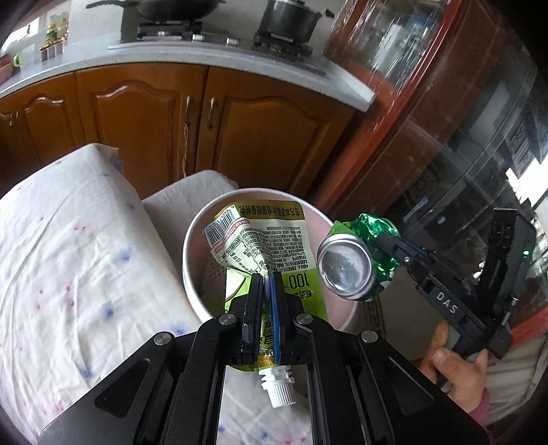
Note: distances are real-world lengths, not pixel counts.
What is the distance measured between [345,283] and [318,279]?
0.03m

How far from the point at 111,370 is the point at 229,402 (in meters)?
0.12

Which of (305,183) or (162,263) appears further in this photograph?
(305,183)

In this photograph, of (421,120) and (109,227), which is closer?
(109,227)

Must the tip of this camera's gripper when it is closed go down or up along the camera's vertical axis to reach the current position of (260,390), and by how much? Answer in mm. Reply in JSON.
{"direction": "down", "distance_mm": 123}

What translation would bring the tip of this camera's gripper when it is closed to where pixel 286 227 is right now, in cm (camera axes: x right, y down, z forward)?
(1.7, -3.3, 2.2)

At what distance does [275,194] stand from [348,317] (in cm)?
18.0

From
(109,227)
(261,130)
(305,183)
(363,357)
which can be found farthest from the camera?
(305,183)

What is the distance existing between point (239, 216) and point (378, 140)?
1.869ft

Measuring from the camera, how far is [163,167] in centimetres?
70.7

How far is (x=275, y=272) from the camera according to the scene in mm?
115

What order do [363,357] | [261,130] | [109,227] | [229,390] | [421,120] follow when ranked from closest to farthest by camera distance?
1. [363,357]
2. [229,390]
3. [109,227]
4. [421,120]
5. [261,130]

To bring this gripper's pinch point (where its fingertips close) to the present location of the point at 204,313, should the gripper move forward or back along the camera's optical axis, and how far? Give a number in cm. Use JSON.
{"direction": "forward", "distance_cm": 3.0}

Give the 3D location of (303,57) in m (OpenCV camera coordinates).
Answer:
(0.146, -0.609, 0.579)

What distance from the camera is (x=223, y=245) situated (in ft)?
0.44

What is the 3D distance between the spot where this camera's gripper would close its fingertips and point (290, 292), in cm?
1.9

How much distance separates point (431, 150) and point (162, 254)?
75.4 centimetres

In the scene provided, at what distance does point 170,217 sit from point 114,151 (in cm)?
21.3

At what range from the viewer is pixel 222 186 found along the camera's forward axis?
0.59 meters

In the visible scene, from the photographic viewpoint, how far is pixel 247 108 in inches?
21.84

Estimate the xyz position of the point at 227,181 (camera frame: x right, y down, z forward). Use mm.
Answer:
(-106, -127, 607)

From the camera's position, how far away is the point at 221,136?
2.068ft

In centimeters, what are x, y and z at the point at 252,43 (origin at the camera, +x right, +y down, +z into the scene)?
(-4.0, -63.3, 53.5)

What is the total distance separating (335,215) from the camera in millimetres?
772

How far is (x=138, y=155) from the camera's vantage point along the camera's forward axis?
64.3cm

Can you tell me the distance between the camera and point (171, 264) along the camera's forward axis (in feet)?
0.73

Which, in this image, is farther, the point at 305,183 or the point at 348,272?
the point at 305,183
